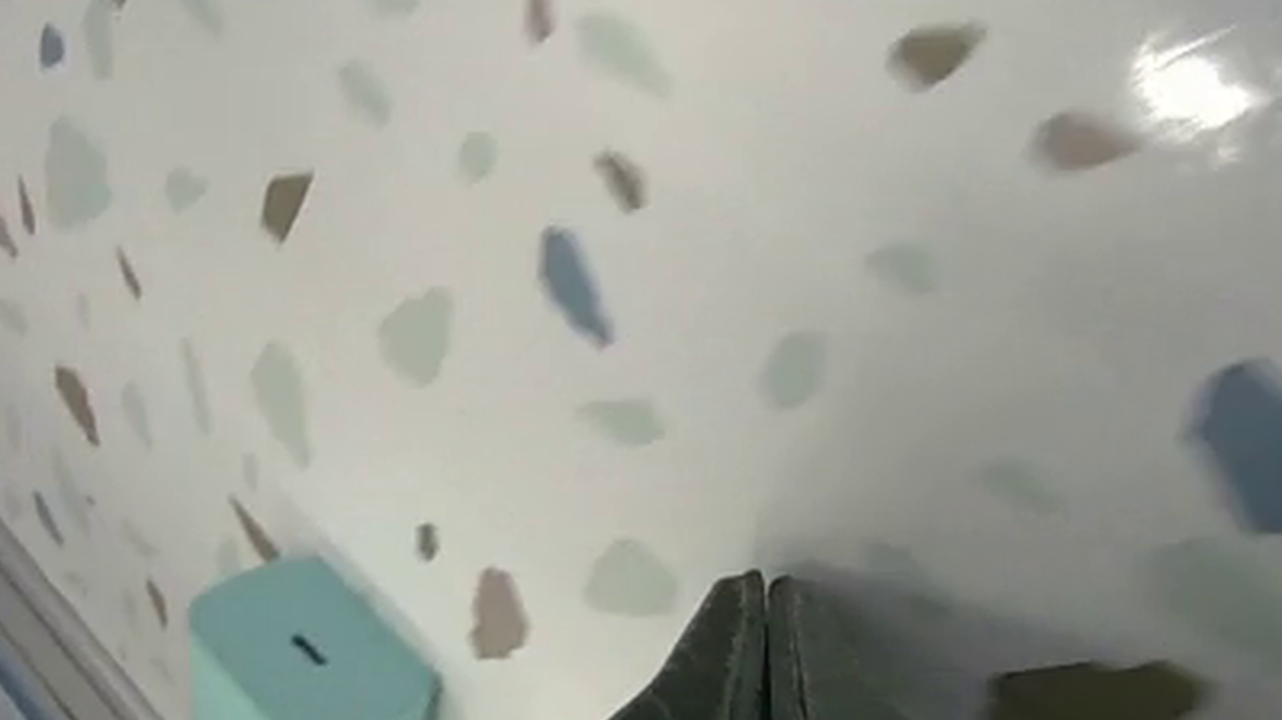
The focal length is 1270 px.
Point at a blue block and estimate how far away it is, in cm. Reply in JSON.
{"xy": [310, 695], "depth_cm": 20.5}
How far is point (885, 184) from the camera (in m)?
0.123
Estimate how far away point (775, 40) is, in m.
0.126
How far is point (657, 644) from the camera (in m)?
0.172
